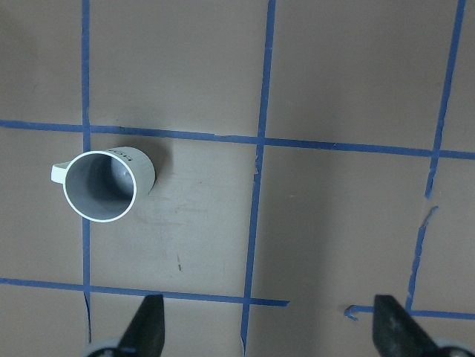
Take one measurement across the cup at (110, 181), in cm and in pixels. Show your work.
Physical span ~ 11.1 cm
Endpoints: (67, 199), (152, 166)
Span in the image = sqrt((152 - 67)**2 + (199 - 166)**2) = 91 px
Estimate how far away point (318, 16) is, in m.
0.44
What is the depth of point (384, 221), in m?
0.49
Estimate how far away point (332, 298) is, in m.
0.51
